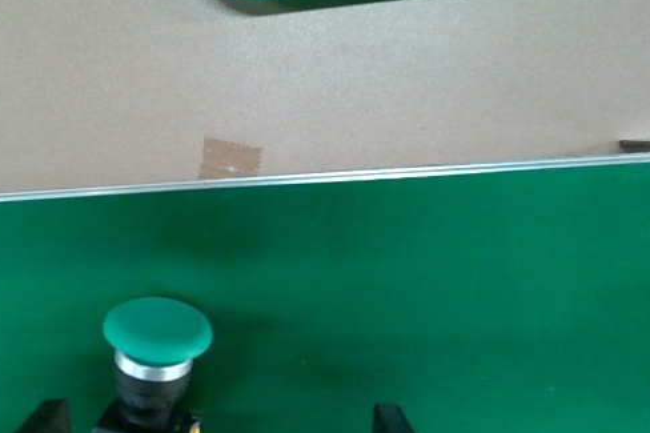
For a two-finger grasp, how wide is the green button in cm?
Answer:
3.8 centimeters
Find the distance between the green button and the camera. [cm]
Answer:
18.5 centimeters
